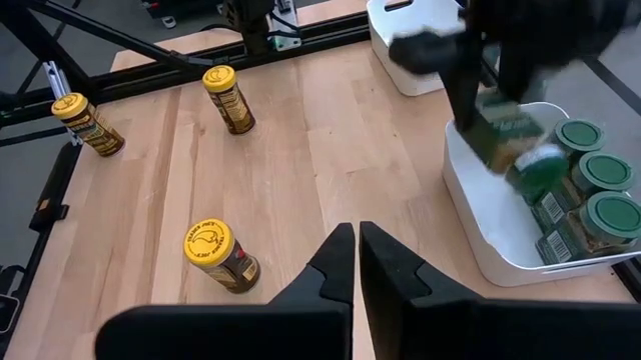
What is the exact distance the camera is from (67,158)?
0.58 metres

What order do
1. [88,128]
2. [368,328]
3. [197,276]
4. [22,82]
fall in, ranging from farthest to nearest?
[22,82]
[88,128]
[197,276]
[368,328]

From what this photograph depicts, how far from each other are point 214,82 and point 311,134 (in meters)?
0.17

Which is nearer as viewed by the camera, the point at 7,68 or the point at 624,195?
the point at 624,195

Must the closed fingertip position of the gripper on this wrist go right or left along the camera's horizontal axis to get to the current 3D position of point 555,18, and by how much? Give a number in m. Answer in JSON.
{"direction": "right", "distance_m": 0.143}

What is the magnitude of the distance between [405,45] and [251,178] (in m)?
0.32

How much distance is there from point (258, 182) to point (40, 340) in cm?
33.5

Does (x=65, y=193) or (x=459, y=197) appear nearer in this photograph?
(x=459, y=197)

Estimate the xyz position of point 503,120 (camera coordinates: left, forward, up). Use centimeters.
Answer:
(-15.8, 28.0, 5.3)

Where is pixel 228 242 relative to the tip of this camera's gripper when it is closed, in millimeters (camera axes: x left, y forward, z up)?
(103, 211, -42)

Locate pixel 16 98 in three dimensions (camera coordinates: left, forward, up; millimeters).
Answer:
(650, 683, 177)

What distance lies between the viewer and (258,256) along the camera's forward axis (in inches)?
16.52

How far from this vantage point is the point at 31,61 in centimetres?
254.8

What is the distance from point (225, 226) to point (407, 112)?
343 millimetres

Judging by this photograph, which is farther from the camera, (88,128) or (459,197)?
(88,128)

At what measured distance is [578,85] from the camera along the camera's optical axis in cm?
152.8

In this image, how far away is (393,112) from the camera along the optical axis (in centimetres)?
52.8

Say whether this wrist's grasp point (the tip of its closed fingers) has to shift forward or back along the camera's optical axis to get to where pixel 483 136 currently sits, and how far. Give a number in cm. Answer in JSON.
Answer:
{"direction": "forward", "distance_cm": 18.0}

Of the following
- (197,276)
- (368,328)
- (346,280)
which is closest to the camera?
(346,280)

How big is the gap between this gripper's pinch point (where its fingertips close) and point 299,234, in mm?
327

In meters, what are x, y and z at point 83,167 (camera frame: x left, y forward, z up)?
(0.421, 0.566, 0.025)

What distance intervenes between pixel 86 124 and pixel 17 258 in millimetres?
223

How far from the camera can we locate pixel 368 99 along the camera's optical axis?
21.76 inches

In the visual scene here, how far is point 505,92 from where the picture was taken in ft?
1.00

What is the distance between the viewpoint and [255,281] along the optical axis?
39.9 centimetres

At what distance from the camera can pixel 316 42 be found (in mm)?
643

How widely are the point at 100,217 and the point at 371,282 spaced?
0.55 m
